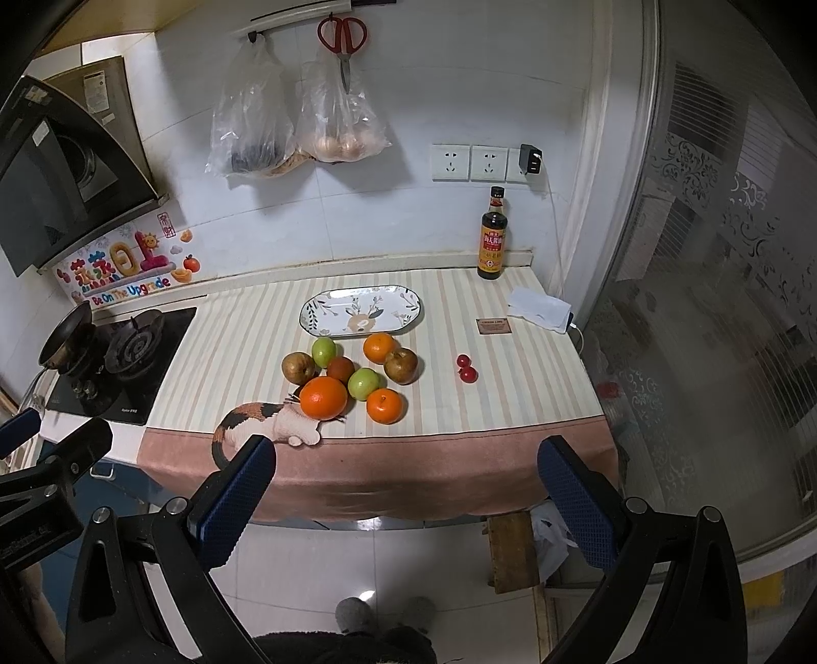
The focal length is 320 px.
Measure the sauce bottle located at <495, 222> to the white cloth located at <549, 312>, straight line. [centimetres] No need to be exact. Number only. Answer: 25
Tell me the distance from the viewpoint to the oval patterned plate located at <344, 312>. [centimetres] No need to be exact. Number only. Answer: 73
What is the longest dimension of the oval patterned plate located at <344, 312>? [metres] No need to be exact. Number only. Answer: 0.28
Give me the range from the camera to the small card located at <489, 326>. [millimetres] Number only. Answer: 690
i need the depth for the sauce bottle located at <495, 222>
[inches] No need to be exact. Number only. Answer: 27
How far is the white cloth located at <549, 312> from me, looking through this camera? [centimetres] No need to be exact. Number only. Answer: 69
